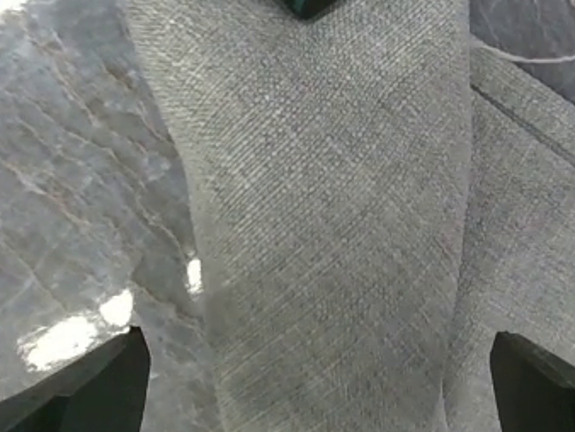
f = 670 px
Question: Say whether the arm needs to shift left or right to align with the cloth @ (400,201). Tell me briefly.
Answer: Going by the photo, right.

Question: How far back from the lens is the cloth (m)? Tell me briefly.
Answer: About 0.139 metres.

